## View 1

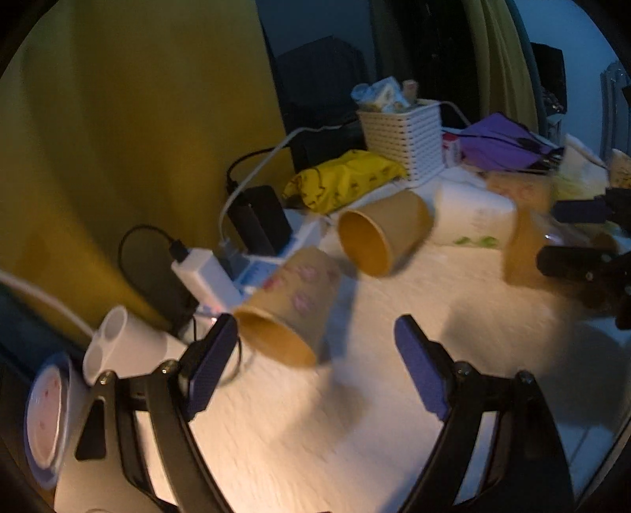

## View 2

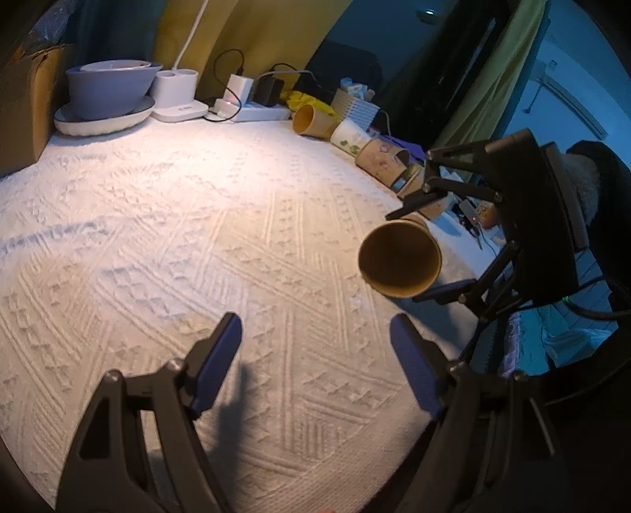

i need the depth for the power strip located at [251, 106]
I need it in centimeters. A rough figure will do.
I'd estimate 40 centimetres.

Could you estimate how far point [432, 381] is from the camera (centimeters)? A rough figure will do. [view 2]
Depth: 7 centimetres.

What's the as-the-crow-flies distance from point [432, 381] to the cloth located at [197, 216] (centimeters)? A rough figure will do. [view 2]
My estimate is 20 centimetres.

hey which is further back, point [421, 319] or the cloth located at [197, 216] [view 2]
The more distant is point [421, 319].

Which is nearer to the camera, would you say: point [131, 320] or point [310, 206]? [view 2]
I'd say point [131, 320].

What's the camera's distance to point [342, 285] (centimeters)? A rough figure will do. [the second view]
About 20 centimetres from the camera.

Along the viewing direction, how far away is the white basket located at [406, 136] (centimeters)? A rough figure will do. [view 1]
Close to 27 centimetres.

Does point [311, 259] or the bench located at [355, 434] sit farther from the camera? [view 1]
Point [311, 259], it's more distant.

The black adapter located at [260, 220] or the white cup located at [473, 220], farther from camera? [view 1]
The black adapter is deeper.

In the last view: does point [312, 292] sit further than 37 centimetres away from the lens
No

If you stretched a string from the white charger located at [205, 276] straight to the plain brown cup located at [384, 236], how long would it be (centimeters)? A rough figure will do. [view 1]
~15 centimetres

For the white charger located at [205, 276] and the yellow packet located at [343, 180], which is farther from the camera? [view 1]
I'd go with the yellow packet.

